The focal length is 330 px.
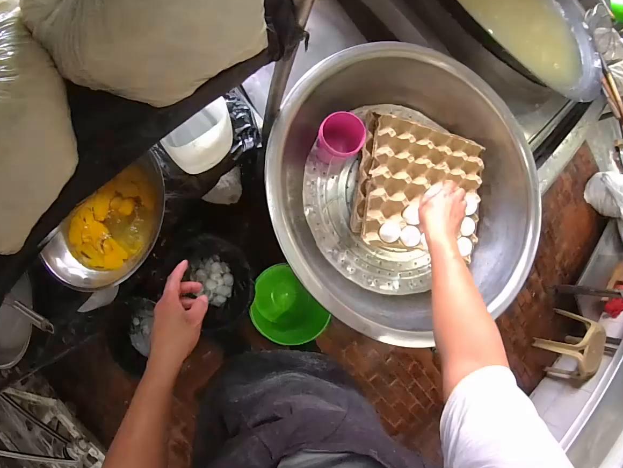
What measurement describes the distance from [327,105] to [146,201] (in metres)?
0.446

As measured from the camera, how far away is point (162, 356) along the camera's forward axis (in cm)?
38.3

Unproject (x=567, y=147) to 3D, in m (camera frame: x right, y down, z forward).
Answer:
(0.871, -0.327, 0.862)

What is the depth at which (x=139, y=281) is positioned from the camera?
3.300 feet

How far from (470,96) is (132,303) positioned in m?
1.188

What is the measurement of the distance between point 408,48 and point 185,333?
718 millimetres

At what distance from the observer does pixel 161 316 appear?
41.9cm

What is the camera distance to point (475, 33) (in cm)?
74.6

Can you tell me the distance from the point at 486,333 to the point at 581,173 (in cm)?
290.8

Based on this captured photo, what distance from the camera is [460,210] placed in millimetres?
578

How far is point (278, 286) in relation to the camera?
1.381 metres

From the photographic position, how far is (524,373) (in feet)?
5.436

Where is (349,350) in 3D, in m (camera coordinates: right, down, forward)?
(0.168, 0.513, 1.402)

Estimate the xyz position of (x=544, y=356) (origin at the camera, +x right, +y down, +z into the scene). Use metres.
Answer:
(1.571, 0.787, 1.716)

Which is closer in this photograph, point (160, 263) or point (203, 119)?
point (203, 119)

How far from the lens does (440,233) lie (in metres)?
0.525

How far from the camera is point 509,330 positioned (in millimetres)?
1658

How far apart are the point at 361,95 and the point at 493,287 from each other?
575 millimetres

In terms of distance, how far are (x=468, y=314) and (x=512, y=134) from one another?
55.5 centimetres
